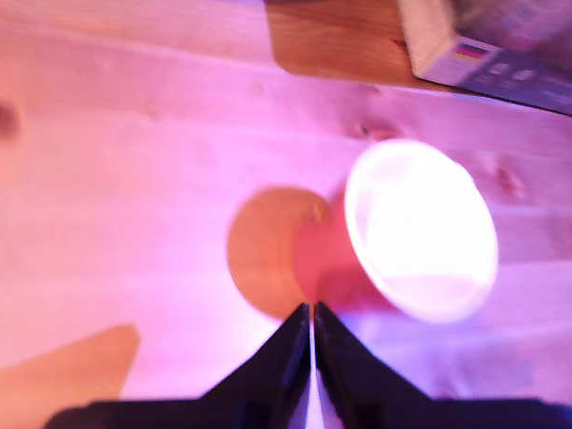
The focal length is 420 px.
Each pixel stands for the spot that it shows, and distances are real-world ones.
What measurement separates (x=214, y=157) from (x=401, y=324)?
0.542 feet

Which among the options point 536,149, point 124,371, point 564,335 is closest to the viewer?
point 124,371

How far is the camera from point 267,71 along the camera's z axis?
0.31m

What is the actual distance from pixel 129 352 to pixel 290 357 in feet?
0.51

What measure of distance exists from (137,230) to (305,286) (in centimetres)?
10.3

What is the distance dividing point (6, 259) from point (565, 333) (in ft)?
1.27

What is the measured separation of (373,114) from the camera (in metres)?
0.33

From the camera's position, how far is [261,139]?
29.0 cm

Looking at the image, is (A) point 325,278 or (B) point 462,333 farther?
(B) point 462,333

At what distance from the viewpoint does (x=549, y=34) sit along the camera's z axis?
0.32 m

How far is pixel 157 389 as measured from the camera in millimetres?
220

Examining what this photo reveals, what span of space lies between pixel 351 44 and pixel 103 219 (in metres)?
0.24

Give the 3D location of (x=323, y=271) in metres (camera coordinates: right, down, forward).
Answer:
(0.021, 0.032, 0.236)

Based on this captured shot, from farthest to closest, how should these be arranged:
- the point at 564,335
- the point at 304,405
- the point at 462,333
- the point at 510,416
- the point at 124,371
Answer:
the point at 564,335 → the point at 462,333 → the point at 124,371 → the point at 304,405 → the point at 510,416

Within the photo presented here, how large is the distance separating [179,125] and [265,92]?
0.07 metres

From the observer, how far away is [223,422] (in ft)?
0.18

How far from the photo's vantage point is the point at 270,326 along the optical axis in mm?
250

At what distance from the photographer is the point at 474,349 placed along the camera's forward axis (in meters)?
0.30

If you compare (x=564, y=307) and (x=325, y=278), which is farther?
(x=564, y=307)

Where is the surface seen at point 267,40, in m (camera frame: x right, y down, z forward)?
(-0.013, -0.128, 0.320)

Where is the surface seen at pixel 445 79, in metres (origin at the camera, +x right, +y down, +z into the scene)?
(0.134, -0.114, 0.358)

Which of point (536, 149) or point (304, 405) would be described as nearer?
point (304, 405)

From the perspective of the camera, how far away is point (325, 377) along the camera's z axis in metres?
0.10
